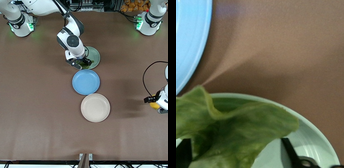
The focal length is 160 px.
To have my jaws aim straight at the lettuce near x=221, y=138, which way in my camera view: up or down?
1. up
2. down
1

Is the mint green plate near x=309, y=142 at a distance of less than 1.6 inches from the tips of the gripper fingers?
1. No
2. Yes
1

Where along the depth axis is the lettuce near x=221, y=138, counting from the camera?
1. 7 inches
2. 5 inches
2

